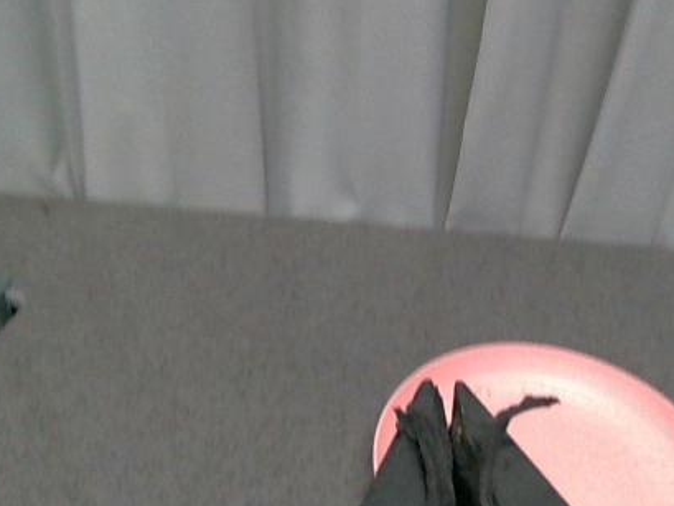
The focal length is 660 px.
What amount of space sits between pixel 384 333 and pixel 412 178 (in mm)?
215

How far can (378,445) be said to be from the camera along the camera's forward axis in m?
0.422

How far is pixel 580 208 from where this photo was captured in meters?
0.697

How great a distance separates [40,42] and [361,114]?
1.146 feet

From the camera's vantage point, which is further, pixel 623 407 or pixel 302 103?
pixel 302 103

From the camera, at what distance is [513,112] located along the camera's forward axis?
2.153ft

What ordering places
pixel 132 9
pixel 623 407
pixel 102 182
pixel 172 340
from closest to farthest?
pixel 623 407
pixel 172 340
pixel 132 9
pixel 102 182

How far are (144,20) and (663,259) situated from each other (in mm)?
594

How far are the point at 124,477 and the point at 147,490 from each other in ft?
0.069

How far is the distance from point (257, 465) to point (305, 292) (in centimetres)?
21.0

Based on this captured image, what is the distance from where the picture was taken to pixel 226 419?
1.590ft

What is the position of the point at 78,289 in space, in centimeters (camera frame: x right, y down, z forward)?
(-24.2, 3.4, 62.9)

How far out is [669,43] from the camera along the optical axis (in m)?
0.595

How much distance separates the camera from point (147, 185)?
0.772 meters

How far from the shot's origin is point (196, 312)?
1.962 feet

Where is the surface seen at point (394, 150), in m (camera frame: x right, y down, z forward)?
(0.062, -0.109, 0.703)

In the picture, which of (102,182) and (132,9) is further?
(102,182)

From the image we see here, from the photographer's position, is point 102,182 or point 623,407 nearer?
point 623,407

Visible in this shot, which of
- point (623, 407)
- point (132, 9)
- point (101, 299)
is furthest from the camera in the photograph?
point (132, 9)

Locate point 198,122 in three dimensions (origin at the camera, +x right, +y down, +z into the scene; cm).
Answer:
(-14.7, -13.9, 71.7)

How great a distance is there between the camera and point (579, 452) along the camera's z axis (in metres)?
0.449

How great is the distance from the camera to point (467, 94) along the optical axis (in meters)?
0.673

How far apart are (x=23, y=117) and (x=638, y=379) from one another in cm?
68.7
